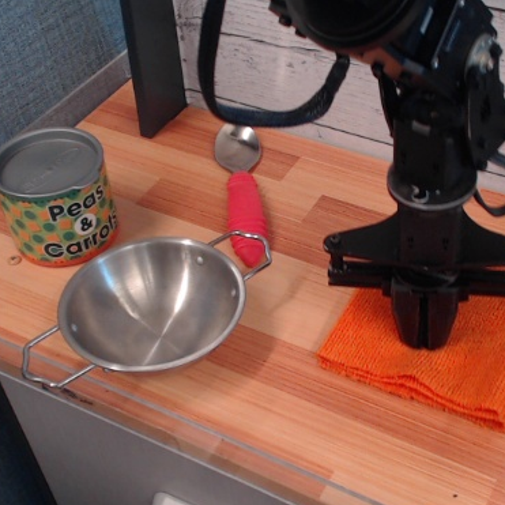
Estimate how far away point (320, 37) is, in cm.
25.6
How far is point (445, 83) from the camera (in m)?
0.292
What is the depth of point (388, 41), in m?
0.247
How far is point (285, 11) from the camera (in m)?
0.277
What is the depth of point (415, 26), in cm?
24.6
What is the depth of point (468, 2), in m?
0.284
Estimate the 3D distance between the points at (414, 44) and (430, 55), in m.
0.014
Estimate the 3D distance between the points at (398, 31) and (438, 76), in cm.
4.4
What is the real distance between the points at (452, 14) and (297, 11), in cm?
5.8
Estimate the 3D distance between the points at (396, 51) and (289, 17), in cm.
3.8
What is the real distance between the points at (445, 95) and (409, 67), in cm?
2.5
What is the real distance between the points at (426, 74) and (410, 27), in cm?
3.7
